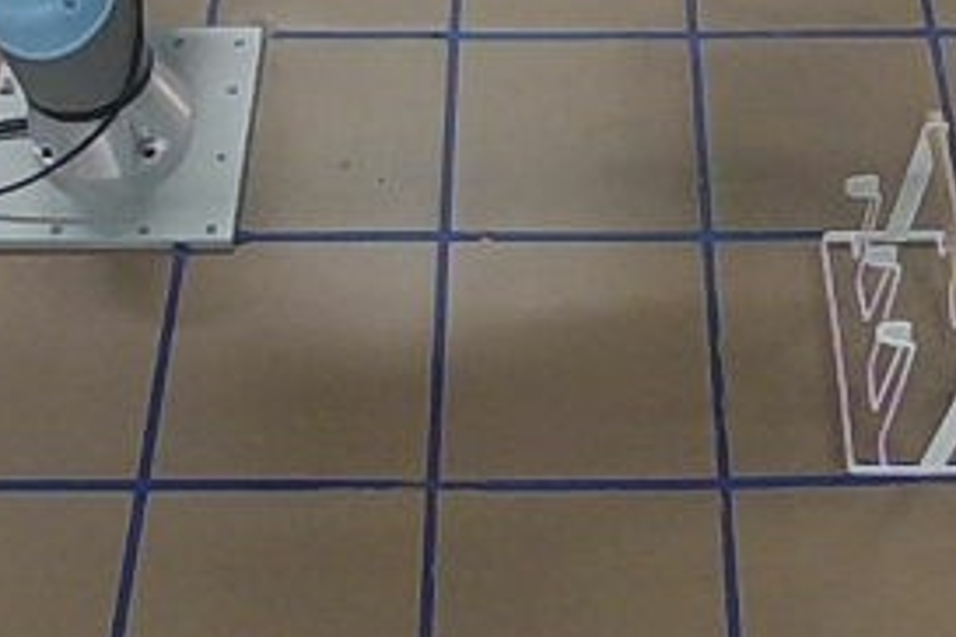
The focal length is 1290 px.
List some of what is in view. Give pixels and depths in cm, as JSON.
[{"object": "white wire cup rack", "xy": [926, 362], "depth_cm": 111.4}]
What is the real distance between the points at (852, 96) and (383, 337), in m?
0.513
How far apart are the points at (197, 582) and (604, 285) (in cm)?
42.4
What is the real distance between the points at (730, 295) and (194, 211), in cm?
49.3
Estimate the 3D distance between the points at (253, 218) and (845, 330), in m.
0.545
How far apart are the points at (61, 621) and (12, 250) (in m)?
0.358
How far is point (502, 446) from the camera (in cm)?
108.0
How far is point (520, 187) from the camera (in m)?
1.209
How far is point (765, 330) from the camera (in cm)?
113.3
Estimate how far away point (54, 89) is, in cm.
108.6
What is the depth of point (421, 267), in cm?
115.9
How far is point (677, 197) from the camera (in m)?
1.201
